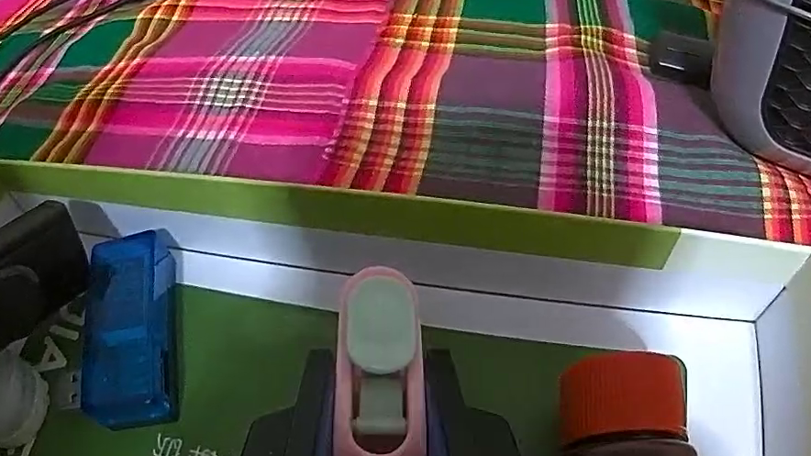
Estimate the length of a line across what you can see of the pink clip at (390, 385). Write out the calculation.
True size ~ 1.7 cm
Edge pixels: (336, 385), (424, 385)
Size in the image = 424 - 336 = 88 px
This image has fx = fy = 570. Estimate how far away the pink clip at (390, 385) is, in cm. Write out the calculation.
Distance from the camera = focal length * true size / size in the image = 570 * 1.7 / 88 = 11.0 cm
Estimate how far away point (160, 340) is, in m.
0.132
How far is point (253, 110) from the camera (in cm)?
19.9
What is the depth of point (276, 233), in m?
0.142
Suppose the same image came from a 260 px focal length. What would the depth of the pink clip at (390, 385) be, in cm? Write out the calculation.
Distance from the camera = focal length * true size / size in the image = 260 * 1.7 / 88 = 5.0 cm
